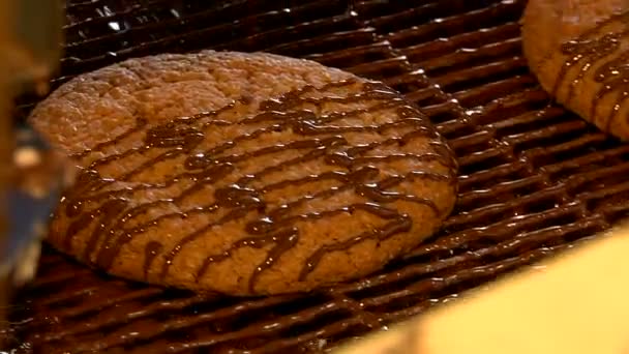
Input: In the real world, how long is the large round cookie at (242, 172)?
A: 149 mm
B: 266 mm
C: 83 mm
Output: C
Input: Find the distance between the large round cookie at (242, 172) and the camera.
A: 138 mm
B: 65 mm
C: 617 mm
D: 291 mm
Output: D
